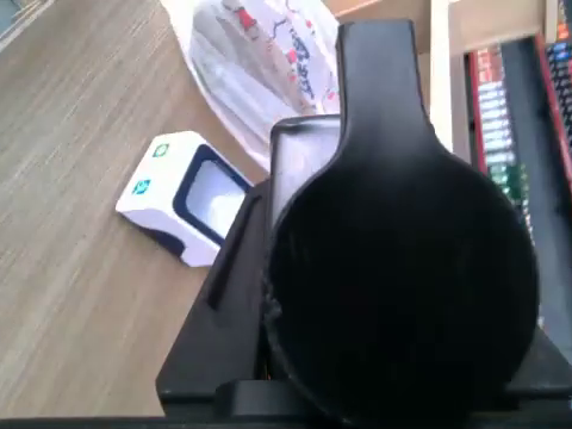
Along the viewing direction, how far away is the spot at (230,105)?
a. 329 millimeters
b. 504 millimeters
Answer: b. 504 millimeters
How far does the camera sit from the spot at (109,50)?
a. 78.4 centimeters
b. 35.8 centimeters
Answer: b. 35.8 centimeters
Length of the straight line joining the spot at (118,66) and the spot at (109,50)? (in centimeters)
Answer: 1.5 centimeters
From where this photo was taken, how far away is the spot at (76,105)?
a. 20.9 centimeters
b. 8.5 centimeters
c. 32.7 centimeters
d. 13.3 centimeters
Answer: c. 32.7 centimeters
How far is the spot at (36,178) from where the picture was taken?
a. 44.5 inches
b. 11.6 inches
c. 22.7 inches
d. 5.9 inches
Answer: b. 11.6 inches
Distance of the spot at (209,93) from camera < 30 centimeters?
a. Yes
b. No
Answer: b. No
